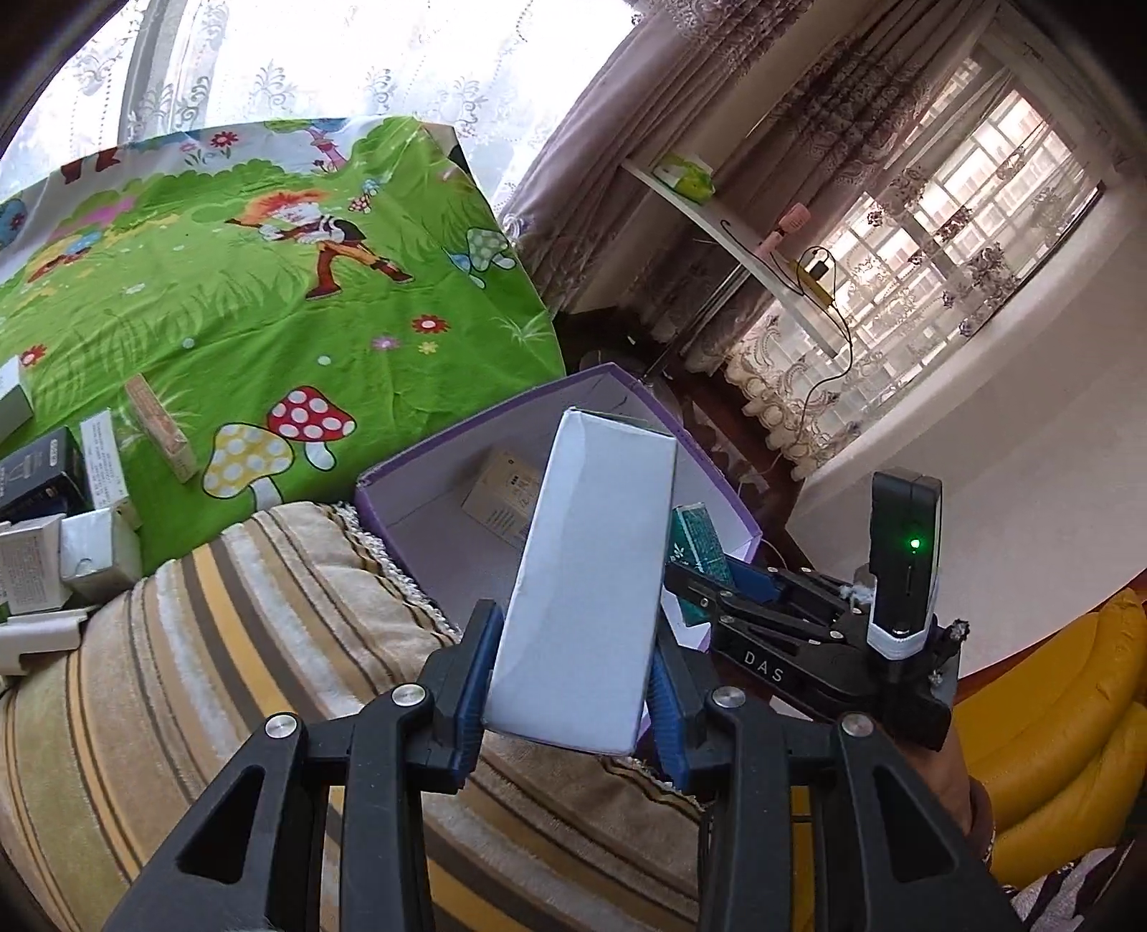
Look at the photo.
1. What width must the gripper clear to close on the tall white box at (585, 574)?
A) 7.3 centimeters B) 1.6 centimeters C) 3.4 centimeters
C) 3.4 centimeters
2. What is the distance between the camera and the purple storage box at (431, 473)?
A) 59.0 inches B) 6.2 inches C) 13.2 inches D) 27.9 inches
C) 13.2 inches
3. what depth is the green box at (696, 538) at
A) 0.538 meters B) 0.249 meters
B) 0.249 meters
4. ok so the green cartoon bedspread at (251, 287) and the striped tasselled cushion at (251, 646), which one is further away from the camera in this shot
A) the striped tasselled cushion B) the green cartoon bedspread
B) the green cartoon bedspread
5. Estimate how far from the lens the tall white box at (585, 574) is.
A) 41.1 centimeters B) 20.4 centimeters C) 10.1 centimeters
C) 10.1 centimeters
